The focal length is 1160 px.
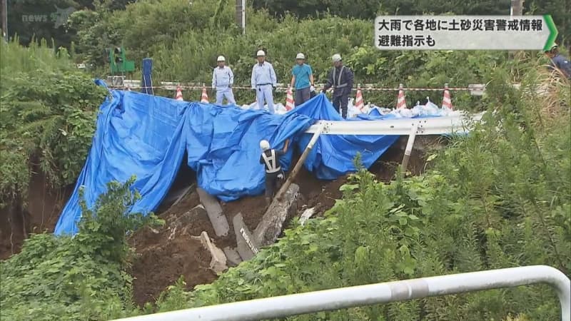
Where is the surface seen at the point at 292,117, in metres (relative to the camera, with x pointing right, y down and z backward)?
(0.09, -0.59, -15.77)

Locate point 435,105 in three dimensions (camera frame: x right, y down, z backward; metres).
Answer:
(2.74, -1.01, -21.27)

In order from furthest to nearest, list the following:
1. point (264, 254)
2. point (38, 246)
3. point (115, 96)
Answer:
point (115, 96) > point (38, 246) > point (264, 254)

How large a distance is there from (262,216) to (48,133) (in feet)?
9.97

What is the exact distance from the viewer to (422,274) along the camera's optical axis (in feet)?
18.7

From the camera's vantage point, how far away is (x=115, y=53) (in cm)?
2967

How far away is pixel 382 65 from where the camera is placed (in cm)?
2950

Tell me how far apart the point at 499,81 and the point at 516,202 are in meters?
1.14

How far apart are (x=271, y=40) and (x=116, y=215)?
24874 millimetres

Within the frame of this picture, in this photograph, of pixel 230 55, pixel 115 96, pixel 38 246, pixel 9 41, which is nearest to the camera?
pixel 9 41

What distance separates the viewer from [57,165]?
17.5 meters

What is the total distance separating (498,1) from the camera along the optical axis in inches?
1865

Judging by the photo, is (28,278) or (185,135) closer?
(28,278)

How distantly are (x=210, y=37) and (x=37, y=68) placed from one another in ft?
122

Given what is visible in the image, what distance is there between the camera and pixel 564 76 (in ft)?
22.4

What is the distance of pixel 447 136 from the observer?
43.7ft

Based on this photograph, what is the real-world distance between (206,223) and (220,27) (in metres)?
27.1

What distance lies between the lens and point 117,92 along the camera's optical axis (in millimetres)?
19703

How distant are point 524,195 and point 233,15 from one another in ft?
127

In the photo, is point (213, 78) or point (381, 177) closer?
point (381, 177)

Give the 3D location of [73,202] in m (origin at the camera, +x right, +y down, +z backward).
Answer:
(-3.04, 0.61, -16.67)

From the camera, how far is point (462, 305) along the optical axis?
5.29 metres

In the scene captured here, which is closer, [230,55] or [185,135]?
[185,135]
